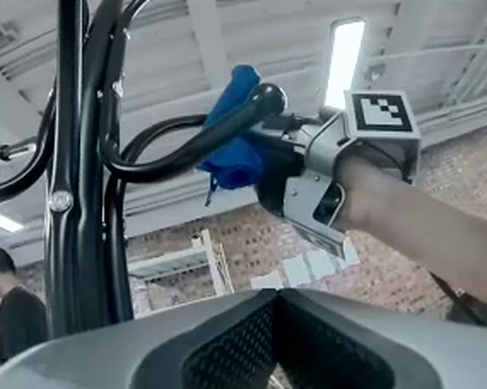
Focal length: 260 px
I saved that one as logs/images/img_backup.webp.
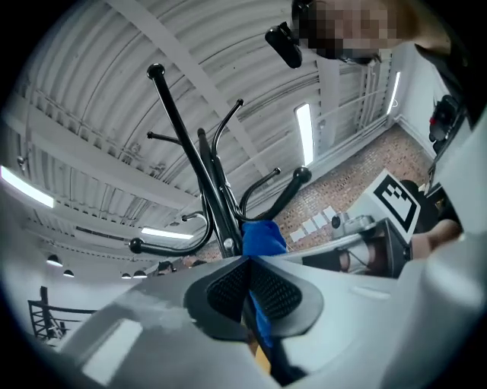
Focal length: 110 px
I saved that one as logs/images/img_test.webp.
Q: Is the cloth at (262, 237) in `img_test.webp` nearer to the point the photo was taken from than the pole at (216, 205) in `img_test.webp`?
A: Yes
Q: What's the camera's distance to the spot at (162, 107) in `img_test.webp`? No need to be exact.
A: 1.0 m
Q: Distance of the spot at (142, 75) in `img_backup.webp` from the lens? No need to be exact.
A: 1.8 m
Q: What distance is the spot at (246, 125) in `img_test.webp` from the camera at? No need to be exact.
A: 1.6 m
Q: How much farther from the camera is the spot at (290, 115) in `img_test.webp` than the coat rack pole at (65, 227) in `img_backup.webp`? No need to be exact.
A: 1.5 m
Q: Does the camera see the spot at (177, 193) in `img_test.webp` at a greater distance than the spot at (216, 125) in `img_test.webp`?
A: Yes
